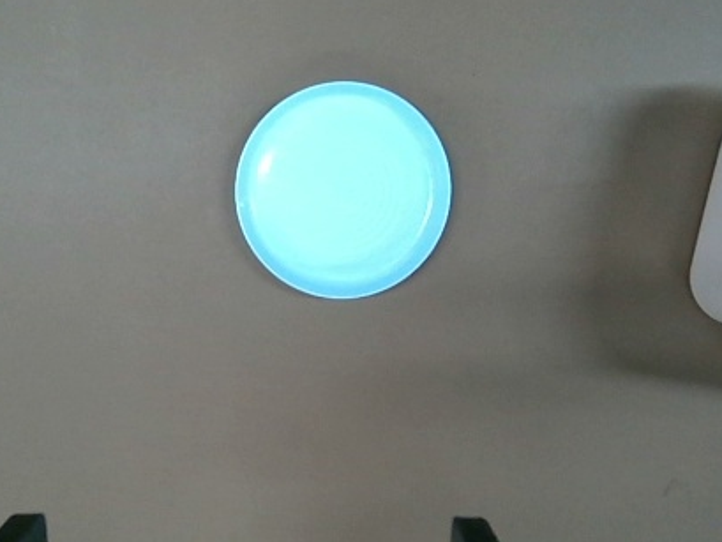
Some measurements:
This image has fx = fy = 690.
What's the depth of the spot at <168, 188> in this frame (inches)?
23.7 inches.
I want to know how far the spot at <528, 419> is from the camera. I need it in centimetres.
64.7 centimetres.
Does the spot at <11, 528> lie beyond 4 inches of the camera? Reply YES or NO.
YES.
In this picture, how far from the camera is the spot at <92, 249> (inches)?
23.7 inches.
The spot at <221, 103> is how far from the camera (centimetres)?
59.8 centimetres.
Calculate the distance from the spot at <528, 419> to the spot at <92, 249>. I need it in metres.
0.431 metres.
